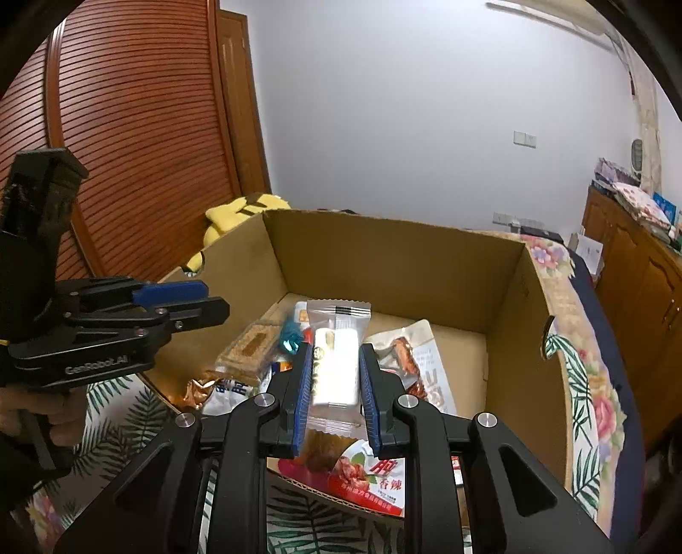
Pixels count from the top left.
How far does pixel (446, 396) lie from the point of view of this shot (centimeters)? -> 19.7 cm
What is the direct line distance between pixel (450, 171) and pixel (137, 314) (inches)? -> 73.0 in
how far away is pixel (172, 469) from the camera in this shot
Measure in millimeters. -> 44 mm
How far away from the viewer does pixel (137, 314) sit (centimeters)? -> 10.9 cm
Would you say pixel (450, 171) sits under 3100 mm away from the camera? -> yes
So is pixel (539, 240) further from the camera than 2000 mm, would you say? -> no
